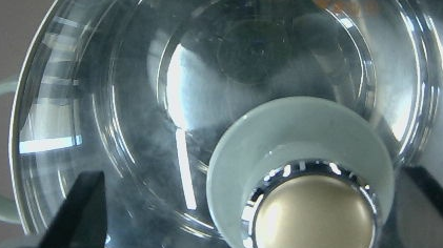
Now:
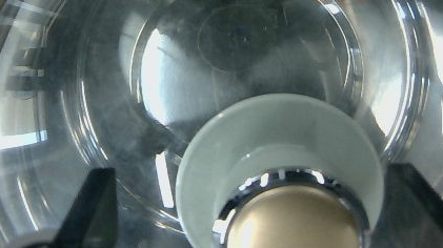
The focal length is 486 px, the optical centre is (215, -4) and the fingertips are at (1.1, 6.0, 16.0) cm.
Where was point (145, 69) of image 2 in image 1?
[170, 79]
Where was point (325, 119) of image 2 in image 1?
[341, 119]
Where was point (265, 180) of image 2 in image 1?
[288, 171]
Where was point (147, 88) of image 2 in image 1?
[172, 97]
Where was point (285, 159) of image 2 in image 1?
[305, 152]
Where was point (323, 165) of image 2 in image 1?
[340, 158]
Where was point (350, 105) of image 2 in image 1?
[364, 113]
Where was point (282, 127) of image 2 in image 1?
[302, 125]
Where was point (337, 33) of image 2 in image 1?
[350, 45]
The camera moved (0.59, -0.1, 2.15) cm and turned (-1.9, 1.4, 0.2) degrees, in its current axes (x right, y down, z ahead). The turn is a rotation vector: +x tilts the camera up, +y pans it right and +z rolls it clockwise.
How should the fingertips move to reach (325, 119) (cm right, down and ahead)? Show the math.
In image 1: (341, 119)
Lens distortion: small
Corrected for the turn = (341, 119) rotated by (1.9, -1.4, -0.2) degrees = (328, 101)
Shift in y = 101 - 119 = -18 px
Pixels from centre = 101 - (-4) = 105 px
Depth = (focal length × move down - pixels from centre × move ahead) / shift = (486 × (-0.1) - 105 × 2.15) / (-18) = (-48.6 - 225.75) / (-18) = -274.35 / (-18) = 15.2 cm
Right of the camera = (x - centre x) × depth / focal length = (325 - 215) × 15.2 / 486 = 3.4 cm
Down from the camera = (y - centre y) × depth / focal length = (119 - (-4)) × 15.2 / 486 = 3.8 cm
From the fingertips = (right, down, depth) - fingertips = (3.4, 3.8, 15.2) - (1.1, 6.0, 16.0) = (2.3, -2.2, -0.8) cm
Between the fingers? no
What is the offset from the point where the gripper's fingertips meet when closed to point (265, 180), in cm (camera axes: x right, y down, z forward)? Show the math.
In image 1: (288, 171)
Lens distortion: small
Corrected for the turn = (288, 171) rotated by (1.9, -1.4, -0.2) degrees = (276, 152)
Shift in y = 152 - 180 = -28 px
Pixels from centre = 152 - (-4) = 156 px
Depth = (focal length × move down - pixels from centre × move ahead) / shift = (486 × (-0.1) - 156 × 2.15) / (-28) = (-48.6 - 335.4) / (-28) = -384 / (-28) = 13.7 cm
Right of the camera = (x - centre x) × depth / focal length = (265 - 215) × 13.7 / 486 = 1.4 cm
Down from the camera = (y - centre y) × depth / focal length = (180 - (-4)) × 13.7 / 486 = 5.2 cm
From the fingertips = (right, down, depth) - fingertips = (1.4, 5.2, 13.7) - (1.1, 6.0, 16.0) = (0.3, -0.8, -2.3) cm
Between the fingers? yes
